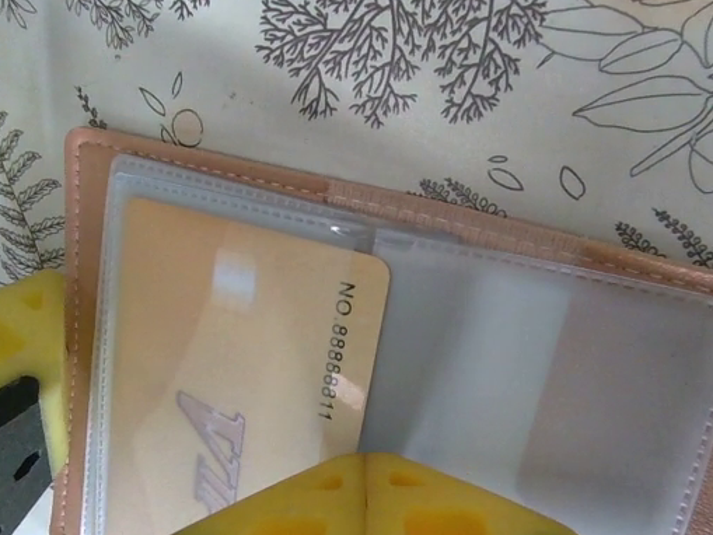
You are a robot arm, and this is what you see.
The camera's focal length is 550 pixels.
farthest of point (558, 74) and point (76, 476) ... point (76, 476)
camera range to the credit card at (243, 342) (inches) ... 4.1
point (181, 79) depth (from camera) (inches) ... 4.2
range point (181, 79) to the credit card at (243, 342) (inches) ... 2.1
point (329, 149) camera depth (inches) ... 3.9
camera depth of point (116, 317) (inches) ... 4.4
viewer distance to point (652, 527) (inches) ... 3.6
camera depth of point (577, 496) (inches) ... 3.6
